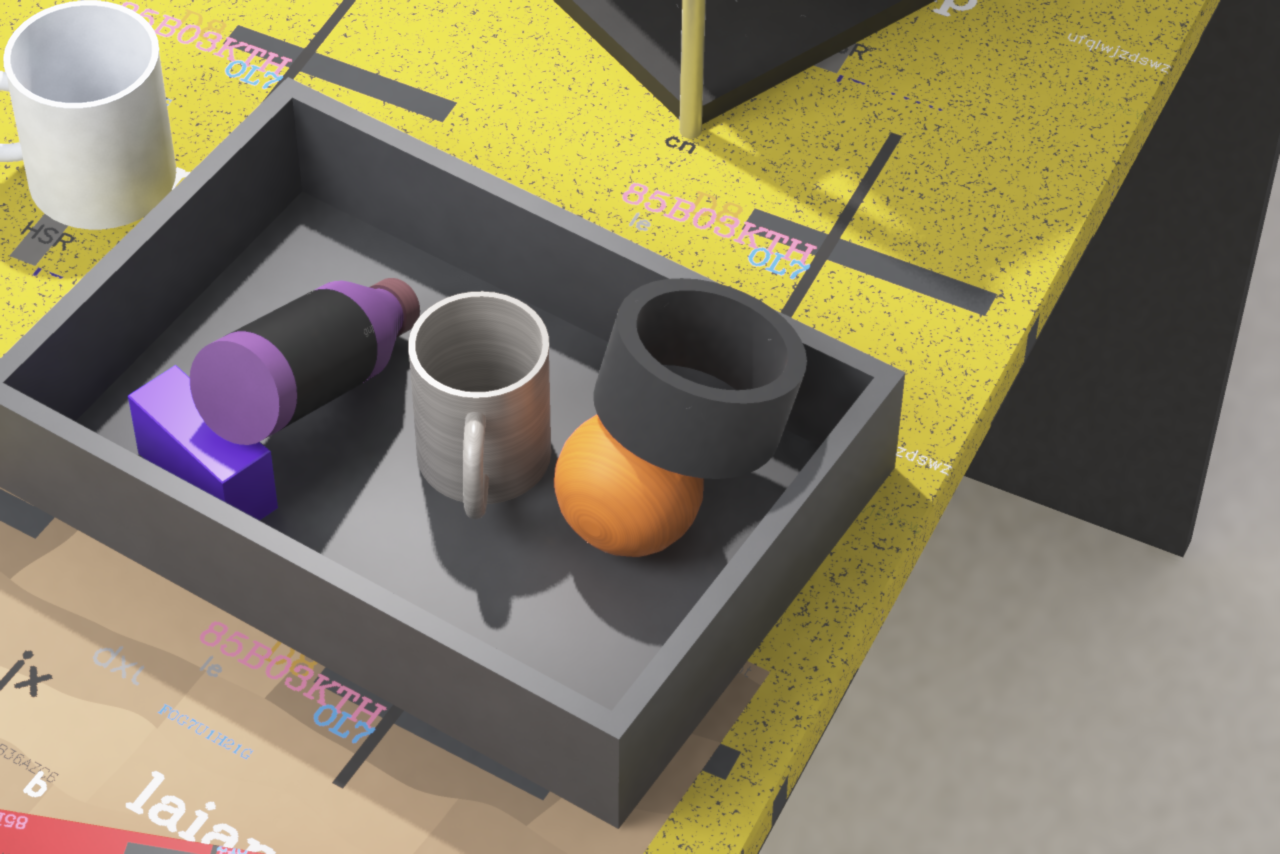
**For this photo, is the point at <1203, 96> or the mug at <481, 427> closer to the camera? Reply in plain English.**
The mug at <481, 427> is nearer the lens.

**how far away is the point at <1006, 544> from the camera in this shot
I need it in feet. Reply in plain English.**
That's 8.8ft.

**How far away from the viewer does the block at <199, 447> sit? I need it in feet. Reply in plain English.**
About 5.2ft from the camera.

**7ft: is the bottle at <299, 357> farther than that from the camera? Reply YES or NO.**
NO

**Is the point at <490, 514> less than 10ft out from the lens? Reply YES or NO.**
YES

